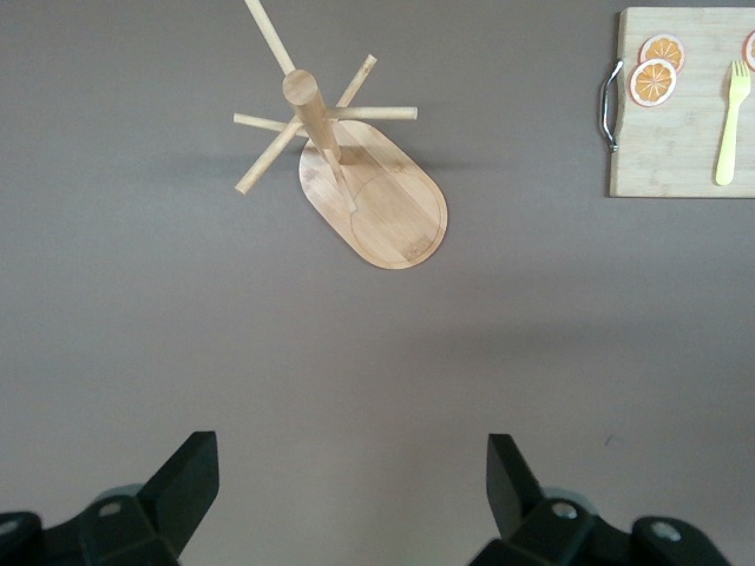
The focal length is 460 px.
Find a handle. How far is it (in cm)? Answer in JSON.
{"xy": [724, 170], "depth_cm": 60.3}
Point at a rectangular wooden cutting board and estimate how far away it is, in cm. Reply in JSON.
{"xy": [667, 156], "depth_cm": 60.3}
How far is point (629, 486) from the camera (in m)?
0.675
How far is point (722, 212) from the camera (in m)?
0.632
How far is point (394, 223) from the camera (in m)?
0.608
